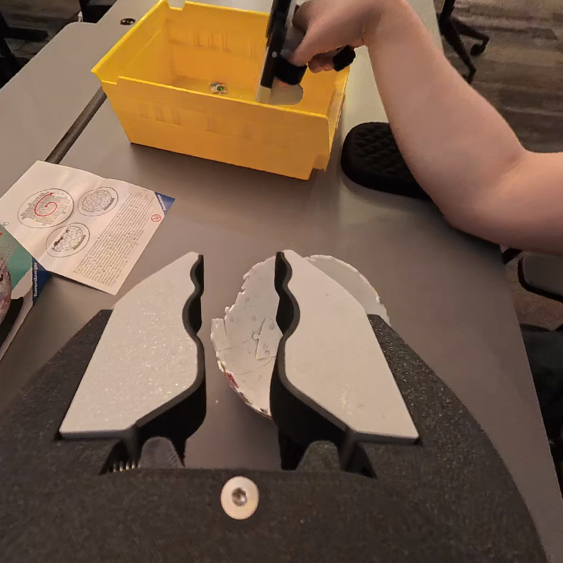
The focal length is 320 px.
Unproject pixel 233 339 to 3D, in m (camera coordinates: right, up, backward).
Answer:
(-0.042, -0.048, -0.258)

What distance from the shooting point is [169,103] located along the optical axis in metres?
0.35

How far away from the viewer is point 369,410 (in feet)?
0.23

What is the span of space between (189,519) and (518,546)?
0.05 metres

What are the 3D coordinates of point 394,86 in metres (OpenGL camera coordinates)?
(0.121, 0.216, -0.365)

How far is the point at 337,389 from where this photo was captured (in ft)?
0.24

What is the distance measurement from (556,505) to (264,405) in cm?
25.2

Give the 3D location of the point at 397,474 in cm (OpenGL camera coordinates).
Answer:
(2.0, -3.4, -6.0)

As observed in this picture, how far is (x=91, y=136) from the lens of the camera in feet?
1.41

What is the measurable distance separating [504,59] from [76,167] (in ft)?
8.56

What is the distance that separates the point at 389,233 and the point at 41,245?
0.41m

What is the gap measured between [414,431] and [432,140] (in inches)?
14.88

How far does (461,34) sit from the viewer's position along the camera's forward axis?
196.4cm

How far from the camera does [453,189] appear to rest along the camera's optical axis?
0.38 meters

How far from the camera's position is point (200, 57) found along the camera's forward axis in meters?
0.49

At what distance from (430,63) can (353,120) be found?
0.17 metres

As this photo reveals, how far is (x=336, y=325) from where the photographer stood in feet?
0.30

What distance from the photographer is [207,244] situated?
1.195 ft
